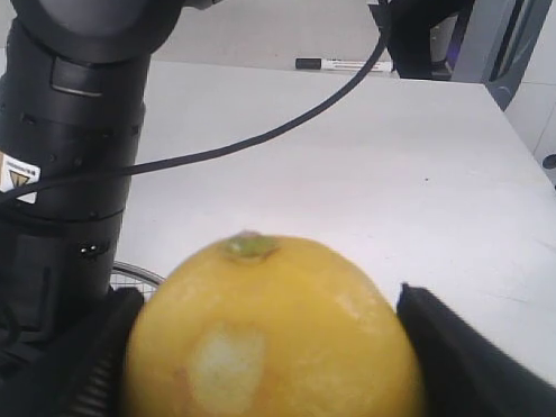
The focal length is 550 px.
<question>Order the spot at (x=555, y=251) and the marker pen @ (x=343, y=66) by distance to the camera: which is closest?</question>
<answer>Pretty sure it's the spot at (x=555, y=251).</answer>
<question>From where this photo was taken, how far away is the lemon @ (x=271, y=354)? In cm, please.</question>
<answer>I'd estimate 8.2 cm.</answer>
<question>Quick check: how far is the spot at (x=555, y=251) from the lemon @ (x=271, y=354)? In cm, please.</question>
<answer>I get 45.8 cm.</answer>
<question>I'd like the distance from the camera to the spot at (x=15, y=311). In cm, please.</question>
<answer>Looks like 23.7 cm.</answer>
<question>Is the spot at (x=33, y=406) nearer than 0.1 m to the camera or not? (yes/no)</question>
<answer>Yes</answer>
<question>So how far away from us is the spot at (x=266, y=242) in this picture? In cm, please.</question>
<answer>Depth: 10.3 cm.</answer>
